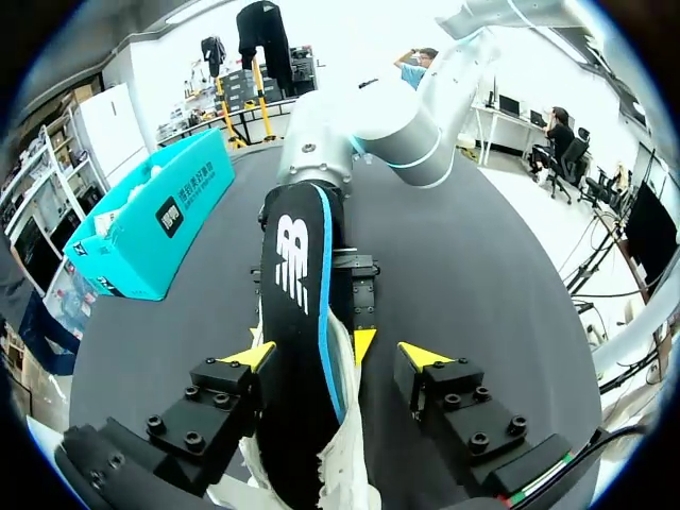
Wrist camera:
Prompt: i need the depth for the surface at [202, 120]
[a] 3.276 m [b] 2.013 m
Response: b

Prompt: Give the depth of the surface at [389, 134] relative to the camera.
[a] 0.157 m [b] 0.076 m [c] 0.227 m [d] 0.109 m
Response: c

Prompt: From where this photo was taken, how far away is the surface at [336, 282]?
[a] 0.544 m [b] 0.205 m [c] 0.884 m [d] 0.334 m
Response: b

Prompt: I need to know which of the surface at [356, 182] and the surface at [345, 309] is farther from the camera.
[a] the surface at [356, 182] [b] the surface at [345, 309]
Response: a

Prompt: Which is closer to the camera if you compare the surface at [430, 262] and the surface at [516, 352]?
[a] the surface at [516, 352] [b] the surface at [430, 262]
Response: a

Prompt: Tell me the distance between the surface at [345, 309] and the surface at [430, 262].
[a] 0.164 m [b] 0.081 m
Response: a

